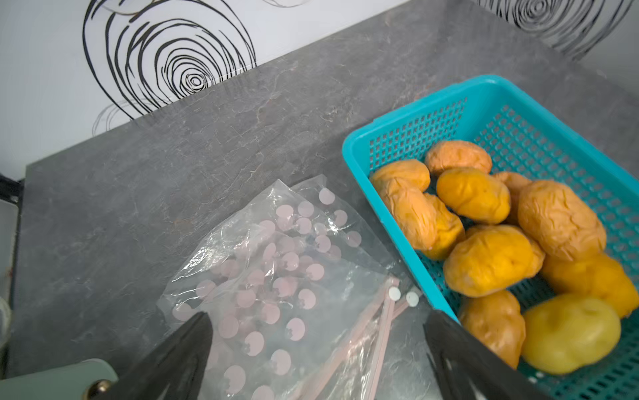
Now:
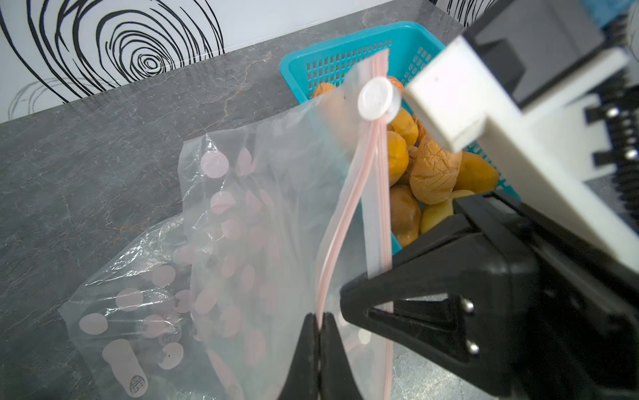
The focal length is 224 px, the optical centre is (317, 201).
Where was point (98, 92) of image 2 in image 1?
[155, 109]
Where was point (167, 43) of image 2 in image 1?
[209, 62]
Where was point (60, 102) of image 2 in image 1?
[128, 119]
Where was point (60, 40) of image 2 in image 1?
[129, 70]
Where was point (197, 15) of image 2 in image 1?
[233, 35]
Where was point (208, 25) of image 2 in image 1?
[243, 43]
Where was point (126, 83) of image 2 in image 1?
[176, 100]
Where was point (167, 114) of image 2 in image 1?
[209, 124]
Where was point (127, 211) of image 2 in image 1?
[179, 208]
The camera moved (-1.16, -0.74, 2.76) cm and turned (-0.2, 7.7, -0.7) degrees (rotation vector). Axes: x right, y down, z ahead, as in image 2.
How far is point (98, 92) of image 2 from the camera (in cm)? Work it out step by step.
In image 1: (155, 109)
Lens distortion: small
With the camera's turn undone = (155, 109) rotated by (0.2, -7.7, 0.7) degrees = (105, 95)
Shift in x = 105 - 98 = 7 px, too small to triangulate
Depth by eye ~ 42.5 cm
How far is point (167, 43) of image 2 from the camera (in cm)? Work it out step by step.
In image 1: (209, 62)
Lens distortion: small, but non-square pixels can throw off triangulation
Depth by eye ~ 43.2 cm
